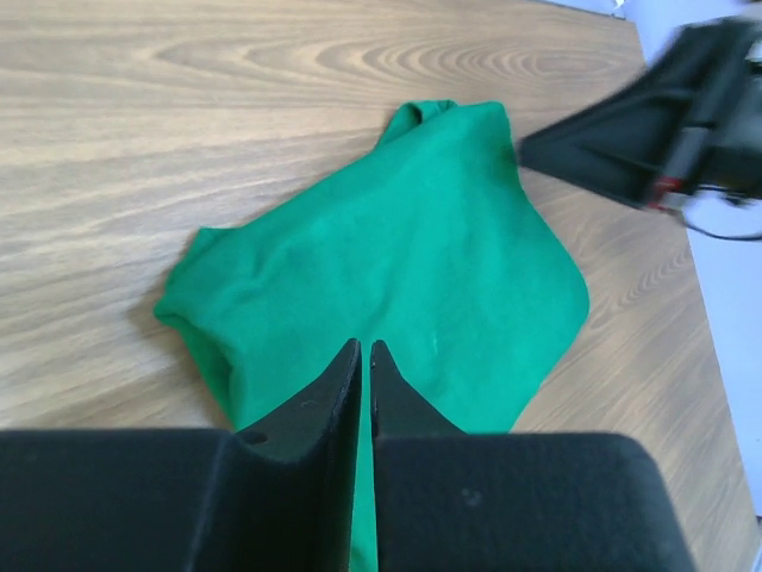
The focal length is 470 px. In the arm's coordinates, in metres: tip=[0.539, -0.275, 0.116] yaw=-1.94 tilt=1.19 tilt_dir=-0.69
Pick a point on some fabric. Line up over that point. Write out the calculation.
Fabric: pixel (419, 249)
Where the gripper would land: (268, 355)
Offset right in the picture ~ 0.096 m
Offset up in the picture ~ 0.067 m
Picture right, in the arm's axes = (cos(yaw), sin(yaw)) = (cos(-1.94), sin(-1.94)) = (-0.361, -0.933)
Picture up, in the arm's axes = (-sin(yaw), cos(yaw)) = (0.933, -0.361)
Move = offset right * picture right + offset up * picture up = 0.096 * (-0.361, -0.933) + 0.067 * (0.933, -0.361) = (0.028, -0.114) m
Target = tip + move = (0.539, -0.275) + (0.028, -0.114) = (0.567, -0.389) m
Length of the move = sqrt(0.028**2 + (-0.114)**2) = 0.117 m
Already lined up (within 0.02 m)? 0.117 >= 0.02, so no
